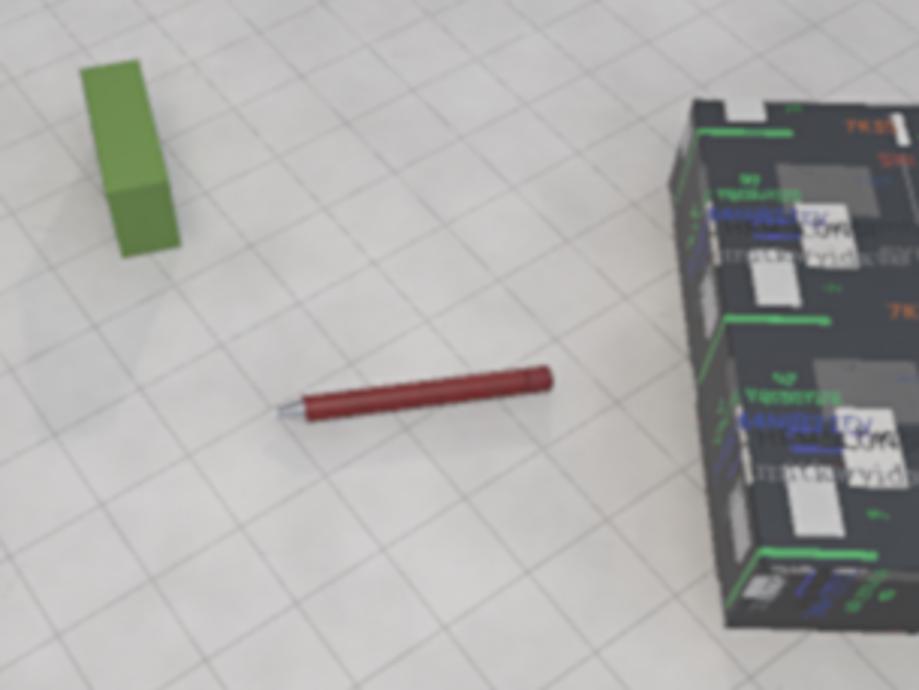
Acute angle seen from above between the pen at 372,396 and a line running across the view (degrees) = 11
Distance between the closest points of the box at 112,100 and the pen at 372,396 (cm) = 8.7
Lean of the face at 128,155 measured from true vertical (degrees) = 90
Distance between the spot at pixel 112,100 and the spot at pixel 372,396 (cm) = 15.4
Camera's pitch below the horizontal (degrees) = 53
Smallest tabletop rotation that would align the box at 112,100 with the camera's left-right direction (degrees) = 73
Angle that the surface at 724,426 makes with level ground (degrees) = 89
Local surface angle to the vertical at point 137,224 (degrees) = 0
